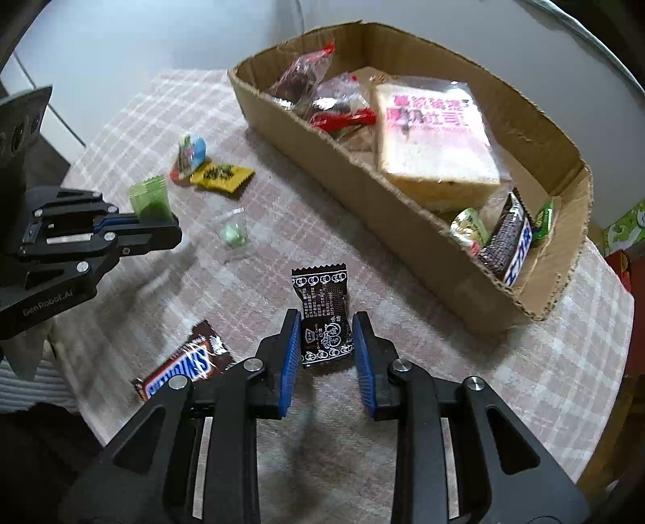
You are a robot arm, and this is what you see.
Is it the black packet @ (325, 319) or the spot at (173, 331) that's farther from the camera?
the spot at (173, 331)

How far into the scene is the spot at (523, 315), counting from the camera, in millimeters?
73 mm

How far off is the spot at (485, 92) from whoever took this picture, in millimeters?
146 mm

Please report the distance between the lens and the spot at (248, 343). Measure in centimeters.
14 cm

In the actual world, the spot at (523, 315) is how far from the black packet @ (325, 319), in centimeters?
9 cm

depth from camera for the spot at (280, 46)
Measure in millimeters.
155 mm

